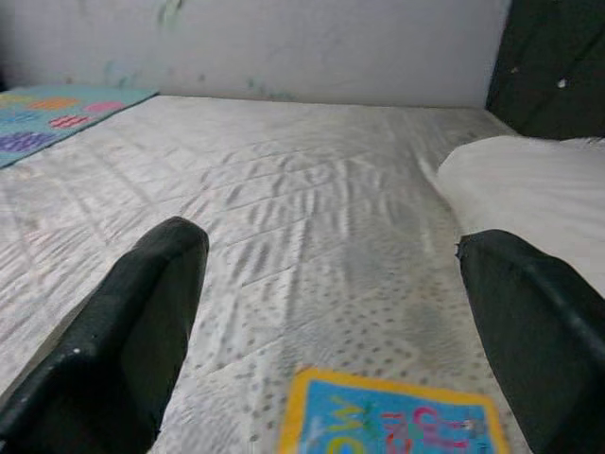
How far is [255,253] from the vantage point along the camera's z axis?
555 millimetres

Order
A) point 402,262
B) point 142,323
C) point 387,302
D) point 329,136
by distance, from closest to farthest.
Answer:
point 142,323, point 387,302, point 402,262, point 329,136

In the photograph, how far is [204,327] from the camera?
42.7 cm

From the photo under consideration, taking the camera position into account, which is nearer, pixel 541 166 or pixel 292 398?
pixel 292 398

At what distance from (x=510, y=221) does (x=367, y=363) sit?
0.24 meters

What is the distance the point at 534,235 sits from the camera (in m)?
0.41

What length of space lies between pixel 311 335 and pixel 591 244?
28.5cm

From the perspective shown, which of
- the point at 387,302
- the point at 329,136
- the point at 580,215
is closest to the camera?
the point at 580,215

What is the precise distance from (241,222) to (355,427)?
37.9 cm

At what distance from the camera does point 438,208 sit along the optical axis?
700 millimetres

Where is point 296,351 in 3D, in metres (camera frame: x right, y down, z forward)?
(-0.005, 0.132, 0.401)

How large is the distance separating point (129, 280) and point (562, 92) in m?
1.08

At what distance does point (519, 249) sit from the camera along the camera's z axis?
0.08 metres

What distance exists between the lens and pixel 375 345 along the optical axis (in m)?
0.41

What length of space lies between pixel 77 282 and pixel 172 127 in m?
0.69

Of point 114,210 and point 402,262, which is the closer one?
point 402,262

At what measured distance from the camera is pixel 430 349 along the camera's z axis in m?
0.41

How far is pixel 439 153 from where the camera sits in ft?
3.08

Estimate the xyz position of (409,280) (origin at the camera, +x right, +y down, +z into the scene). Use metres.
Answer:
(0.146, 0.075, 0.514)

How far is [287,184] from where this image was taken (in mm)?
763

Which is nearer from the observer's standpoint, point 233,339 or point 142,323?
point 142,323

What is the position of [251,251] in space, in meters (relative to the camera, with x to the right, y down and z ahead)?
(-0.071, 0.039, 0.559)

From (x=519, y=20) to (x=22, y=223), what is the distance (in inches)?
51.83
